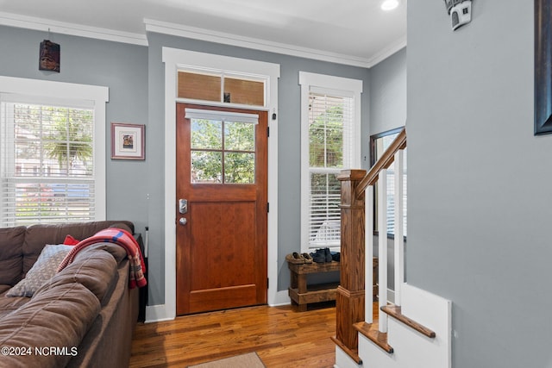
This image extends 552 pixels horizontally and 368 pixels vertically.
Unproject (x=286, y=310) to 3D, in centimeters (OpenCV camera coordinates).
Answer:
(11, 126, 301)

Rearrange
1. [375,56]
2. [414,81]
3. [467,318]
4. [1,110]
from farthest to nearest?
1. [375,56]
2. [1,110]
3. [414,81]
4. [467,318]

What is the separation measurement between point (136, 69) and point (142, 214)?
1458 millimetres

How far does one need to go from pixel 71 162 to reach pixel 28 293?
4.27 ft

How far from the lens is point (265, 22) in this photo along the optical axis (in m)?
2.79

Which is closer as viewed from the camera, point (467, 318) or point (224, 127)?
point (467, 318)

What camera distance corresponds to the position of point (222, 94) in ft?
9.89

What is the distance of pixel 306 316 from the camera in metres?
2.86

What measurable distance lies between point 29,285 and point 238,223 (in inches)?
65.6

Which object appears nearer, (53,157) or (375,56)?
(53,157)

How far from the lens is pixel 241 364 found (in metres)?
2.06

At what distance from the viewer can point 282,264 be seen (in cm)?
321

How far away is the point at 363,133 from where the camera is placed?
3.57 metres

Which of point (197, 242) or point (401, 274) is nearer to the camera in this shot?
point (401, 274)

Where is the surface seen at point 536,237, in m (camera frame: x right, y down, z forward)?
(0.81, 0.17, 0.94)

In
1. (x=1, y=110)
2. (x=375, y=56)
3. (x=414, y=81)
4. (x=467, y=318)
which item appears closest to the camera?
(x=467, y=318)

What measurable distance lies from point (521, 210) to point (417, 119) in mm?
601

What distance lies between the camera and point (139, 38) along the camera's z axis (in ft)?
9.84

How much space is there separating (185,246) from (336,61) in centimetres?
259

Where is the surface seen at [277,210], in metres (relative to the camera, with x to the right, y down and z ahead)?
(0.01, 0.28, 3.18)

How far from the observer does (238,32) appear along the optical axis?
294 cm

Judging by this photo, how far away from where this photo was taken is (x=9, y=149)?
2.72 m

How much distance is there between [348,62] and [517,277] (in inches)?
120
